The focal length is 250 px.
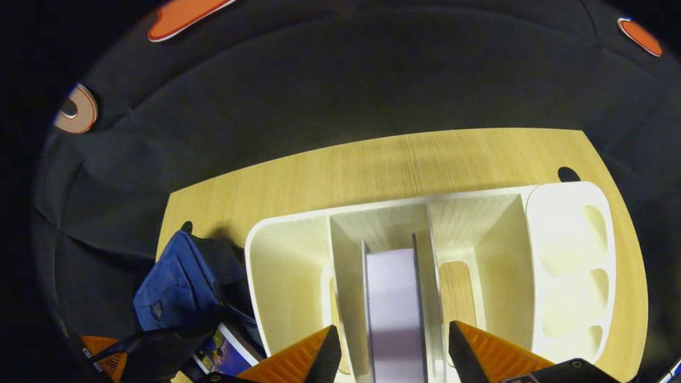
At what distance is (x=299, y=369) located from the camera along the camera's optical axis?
0.08 metres

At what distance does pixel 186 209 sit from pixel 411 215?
59.5 cm

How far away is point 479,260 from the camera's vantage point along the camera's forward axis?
11.03 inches

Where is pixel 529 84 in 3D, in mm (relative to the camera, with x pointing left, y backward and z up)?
(-275, -258, 211)

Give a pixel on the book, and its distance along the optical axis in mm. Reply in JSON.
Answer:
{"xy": [396, 342], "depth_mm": 101}

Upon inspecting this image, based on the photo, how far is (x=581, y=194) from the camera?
13.7 cm

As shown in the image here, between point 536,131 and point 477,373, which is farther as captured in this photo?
point 536,131

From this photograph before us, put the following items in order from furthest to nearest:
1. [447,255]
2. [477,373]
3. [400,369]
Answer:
[447,255] > [400,369] > [477,373]

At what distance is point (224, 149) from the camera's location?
0.44 metres

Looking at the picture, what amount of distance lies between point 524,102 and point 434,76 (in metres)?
0.19

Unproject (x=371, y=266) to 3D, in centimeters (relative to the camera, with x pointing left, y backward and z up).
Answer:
(-1.6, -12.8, -4.7)

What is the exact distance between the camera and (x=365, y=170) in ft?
1.47

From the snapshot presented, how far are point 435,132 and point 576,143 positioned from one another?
1.137 ft

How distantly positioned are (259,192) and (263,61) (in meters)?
0.31

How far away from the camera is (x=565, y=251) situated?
0.453 ft

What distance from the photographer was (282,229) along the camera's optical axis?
0.718 ft

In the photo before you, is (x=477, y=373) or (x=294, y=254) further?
(x=294, y=254)

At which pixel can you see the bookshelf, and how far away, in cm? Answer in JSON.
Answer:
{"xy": [293, 267], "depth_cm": 27.6}

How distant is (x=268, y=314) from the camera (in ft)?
0.68
